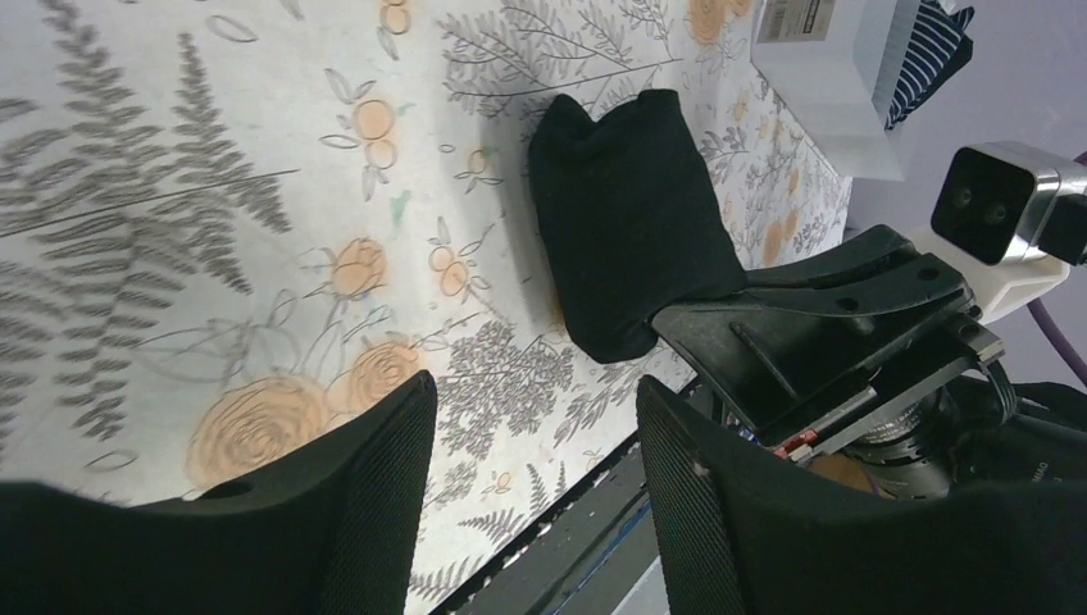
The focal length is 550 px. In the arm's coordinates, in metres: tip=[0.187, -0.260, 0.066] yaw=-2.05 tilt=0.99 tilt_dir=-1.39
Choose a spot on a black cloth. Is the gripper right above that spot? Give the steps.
Black cloth: at (632, 231)
Going straight down, the gripper lands at: (401, 331)
Error right in the picture ≈ 0.067 m
Error up in the picture ≈ 0.030 m
Picture right, in the arm's axes = (cos(yaw), sin(yaw)) = (cos(-2.05), sin(-2.05)) = (-0.461, -0.887)
Picture up, in the arm's axes = (-sin(yaw), cos(yaw)) = (0.887, -0.461)
Move = error right × picture right + error up × picture up = 0.067 × (-0.461, -0.887) + 0.030 × (0.887, -0.461) = (-0.004, -0.073) m
Goal = tip + move = (0.187, -0.260) + (-0.004, -0.073) = (0.183, -0.333) m
Length of the move = √((-0.004)² + (-0.073)²) = 0.073 m
Lined up (within 0.02 m)? 0.073 ≥ 0.02, so no
